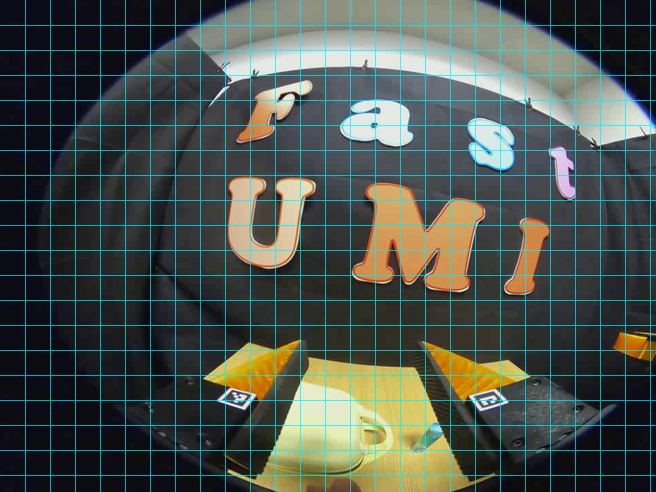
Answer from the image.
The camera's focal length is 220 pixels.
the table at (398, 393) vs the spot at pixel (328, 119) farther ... the spot at pixel (328, 119)
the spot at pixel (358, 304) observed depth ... 0.649 m
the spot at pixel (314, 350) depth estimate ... 0.691 m
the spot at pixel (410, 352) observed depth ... 0.625 m
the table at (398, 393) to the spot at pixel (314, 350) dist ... 0.330 m
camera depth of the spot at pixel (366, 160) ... 0.619 m
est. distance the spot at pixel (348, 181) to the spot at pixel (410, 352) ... 0.673 m
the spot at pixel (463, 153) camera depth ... 0.548 m
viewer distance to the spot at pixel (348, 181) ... 0.634 m
